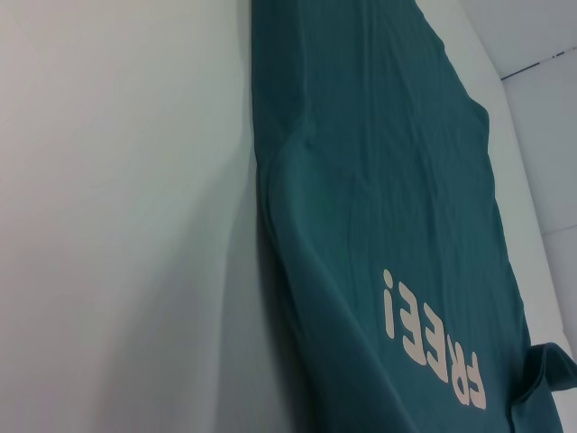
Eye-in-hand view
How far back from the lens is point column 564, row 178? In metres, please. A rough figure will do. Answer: approx. 1.02 metres
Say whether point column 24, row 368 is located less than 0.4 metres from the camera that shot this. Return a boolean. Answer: true
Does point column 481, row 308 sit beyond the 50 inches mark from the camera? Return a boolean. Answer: false
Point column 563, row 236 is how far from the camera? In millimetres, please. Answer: approx. 976 millimetres
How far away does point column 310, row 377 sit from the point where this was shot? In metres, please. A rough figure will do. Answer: approx. 0.26 metres
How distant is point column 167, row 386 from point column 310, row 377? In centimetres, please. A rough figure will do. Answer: approx. 9 centimetres
